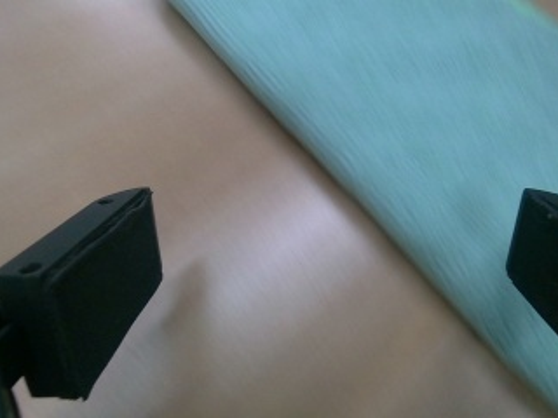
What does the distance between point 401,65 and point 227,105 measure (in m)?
0.07

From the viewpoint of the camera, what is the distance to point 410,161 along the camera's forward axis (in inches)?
4.60

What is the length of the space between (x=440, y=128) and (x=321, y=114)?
1.63 inches

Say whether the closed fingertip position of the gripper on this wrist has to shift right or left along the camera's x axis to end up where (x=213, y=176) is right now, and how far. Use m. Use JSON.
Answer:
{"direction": "left", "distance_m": 0.041}

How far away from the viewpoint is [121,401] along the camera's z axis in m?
0.10

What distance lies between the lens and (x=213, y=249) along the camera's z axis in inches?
4.67

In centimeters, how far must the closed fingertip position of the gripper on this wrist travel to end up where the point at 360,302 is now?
2.6

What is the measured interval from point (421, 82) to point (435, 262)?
7.3 centimetres

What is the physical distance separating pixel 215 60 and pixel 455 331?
0.425 ft

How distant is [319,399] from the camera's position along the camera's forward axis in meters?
0.10

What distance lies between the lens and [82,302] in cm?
6.4

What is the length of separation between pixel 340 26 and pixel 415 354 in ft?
0.41

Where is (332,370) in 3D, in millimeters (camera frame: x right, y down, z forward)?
(15, 45, 103)

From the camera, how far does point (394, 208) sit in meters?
0.11

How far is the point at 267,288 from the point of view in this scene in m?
0.11

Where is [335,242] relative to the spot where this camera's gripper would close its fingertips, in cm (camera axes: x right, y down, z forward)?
(-0.1, 0.9, 0.8)

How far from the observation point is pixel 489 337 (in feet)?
0.34

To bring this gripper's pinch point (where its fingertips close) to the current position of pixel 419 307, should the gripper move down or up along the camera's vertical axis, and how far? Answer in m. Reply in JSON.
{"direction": "down", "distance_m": 0.027}

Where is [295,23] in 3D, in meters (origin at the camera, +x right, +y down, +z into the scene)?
(0.007, -0.076, 0.154)

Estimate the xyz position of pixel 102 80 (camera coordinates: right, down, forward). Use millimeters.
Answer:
(-66, -48, 146)

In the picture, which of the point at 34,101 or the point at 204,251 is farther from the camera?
the point at 34,101

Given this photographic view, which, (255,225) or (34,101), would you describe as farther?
(34,101)

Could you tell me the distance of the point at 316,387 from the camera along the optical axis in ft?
0.33
